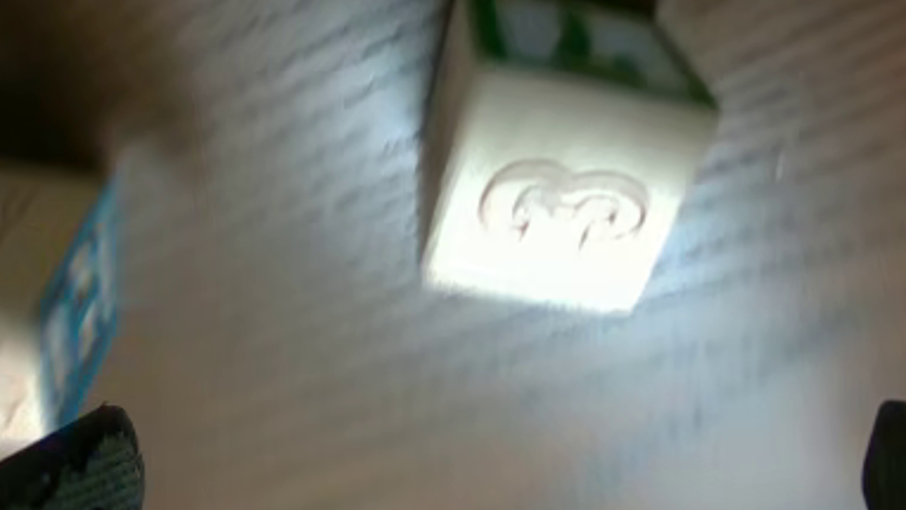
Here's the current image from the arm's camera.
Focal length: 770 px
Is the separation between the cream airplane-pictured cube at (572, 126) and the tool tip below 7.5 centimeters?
Yes
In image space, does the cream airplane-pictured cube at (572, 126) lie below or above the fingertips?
Above
